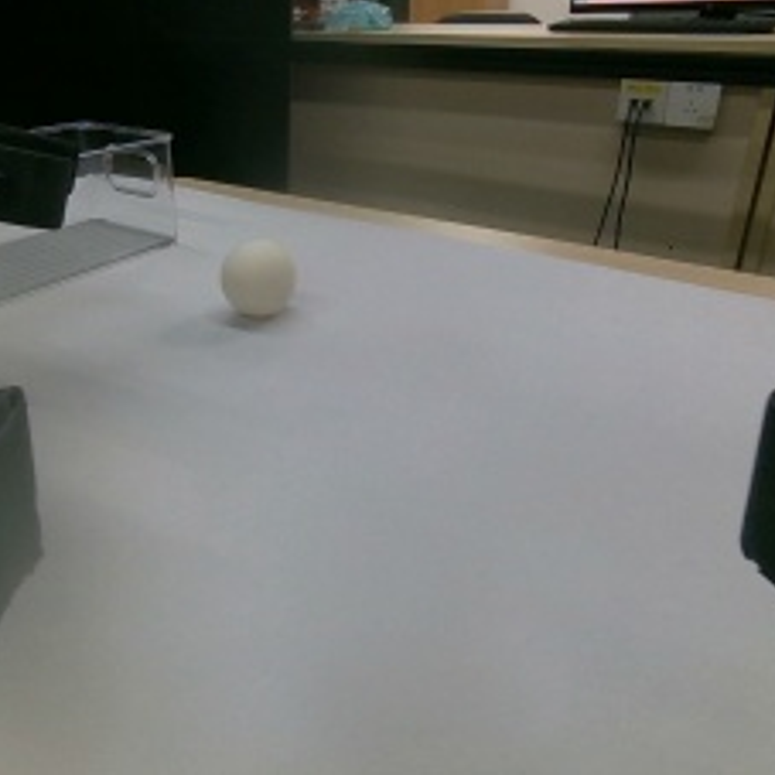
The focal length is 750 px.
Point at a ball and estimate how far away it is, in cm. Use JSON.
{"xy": [257, 274], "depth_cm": 37.8}
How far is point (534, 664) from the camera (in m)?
0.192
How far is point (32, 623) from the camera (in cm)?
20.8
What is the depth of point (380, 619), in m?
0.206
